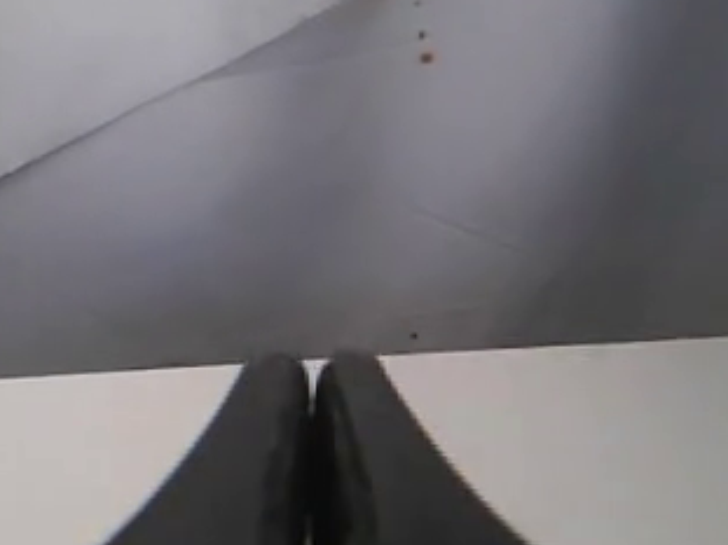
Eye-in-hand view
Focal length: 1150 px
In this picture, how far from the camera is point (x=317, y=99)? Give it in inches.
around 30.1 inches

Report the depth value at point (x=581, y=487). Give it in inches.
around 22.4 inches

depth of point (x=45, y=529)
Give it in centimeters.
around 55.0 centimeters

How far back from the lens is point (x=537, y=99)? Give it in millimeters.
around 779 millimeters

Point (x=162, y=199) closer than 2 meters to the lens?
yes

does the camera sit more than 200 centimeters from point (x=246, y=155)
no

